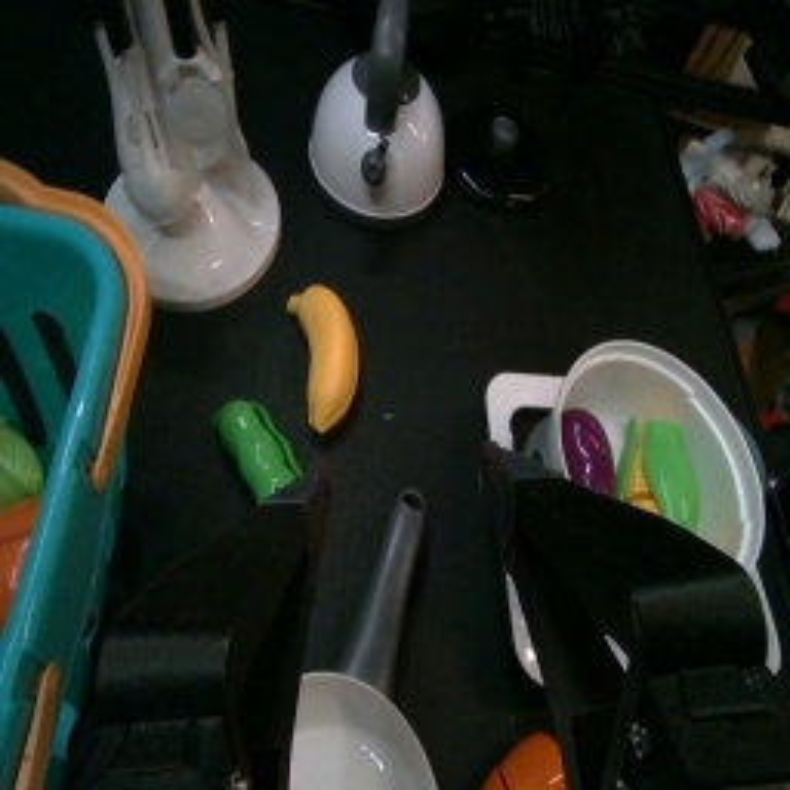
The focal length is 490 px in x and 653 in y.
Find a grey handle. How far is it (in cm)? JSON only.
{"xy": [384, 587], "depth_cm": 26.1}
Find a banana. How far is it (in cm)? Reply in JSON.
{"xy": [322, 353], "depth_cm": 29.8}
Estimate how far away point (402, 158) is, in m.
0.358
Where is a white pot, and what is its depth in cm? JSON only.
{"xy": [689, 449], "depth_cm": 27.6}
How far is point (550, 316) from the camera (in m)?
0.375
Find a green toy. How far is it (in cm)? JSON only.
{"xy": [257, 449], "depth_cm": 26.7}
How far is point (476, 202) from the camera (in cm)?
40.8
